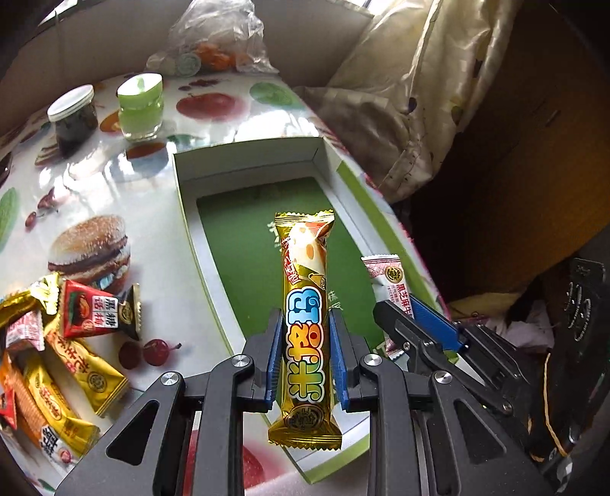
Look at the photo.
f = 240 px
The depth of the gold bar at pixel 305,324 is 105 mm.
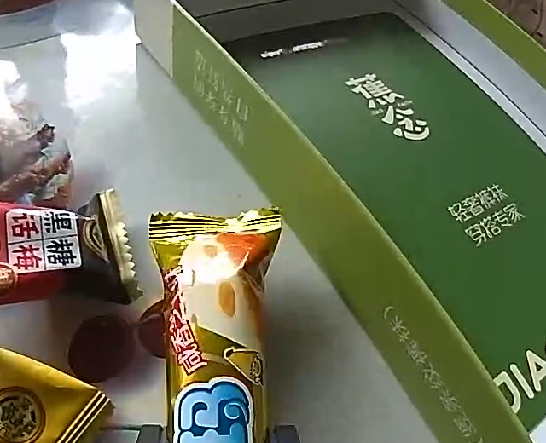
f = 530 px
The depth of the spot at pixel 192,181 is 173 mm.
